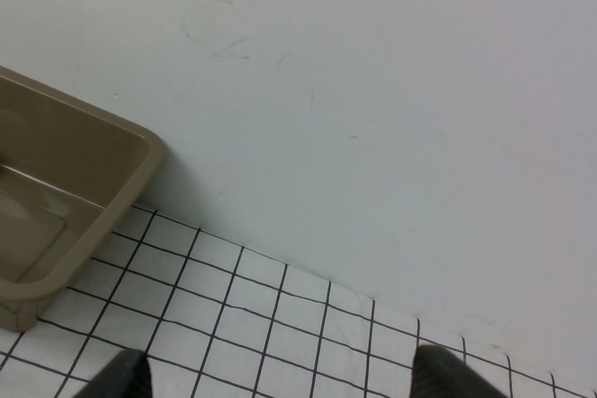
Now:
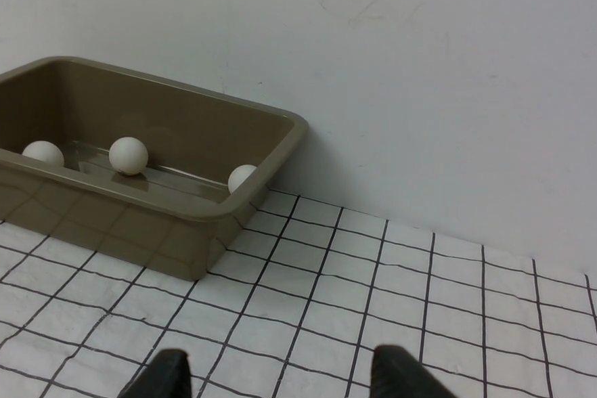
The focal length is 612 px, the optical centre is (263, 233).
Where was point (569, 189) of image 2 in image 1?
[413, 247]
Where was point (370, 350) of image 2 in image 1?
out of view
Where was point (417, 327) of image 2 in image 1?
[249, 388]
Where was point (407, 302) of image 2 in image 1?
[245, 356]
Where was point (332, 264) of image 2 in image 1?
[176, 307]
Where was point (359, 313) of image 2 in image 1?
[194, 372]
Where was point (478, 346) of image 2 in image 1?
out of view
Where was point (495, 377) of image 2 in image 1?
out of view
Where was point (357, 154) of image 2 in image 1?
[216, 183]
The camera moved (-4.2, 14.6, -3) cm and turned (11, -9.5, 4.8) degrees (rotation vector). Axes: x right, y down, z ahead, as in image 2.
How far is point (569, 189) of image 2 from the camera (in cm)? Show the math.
Match in image 1: (413, 247)
Lens distortion: small
Corrected for the turn = (413, 247) rotated by (-11, 9.5, -4.8) degrees = (537, 353)
Parallax in y = 353 - 189 = 164 px
Pixels from centre = 353 - 233 = 120 px
Depth = (focal length · move down - pixels from centre · move ahead) / parallax = (612 · 14.6 - 120 · (-3)) / 164 = (8935.2 - (-360)) / 164 = 9295.2 / 164 = 56.7 cm
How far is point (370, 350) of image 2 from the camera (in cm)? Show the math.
Match in image 1: out of view, so can't triangulate
Estimated depth ≈ 47.9 cm
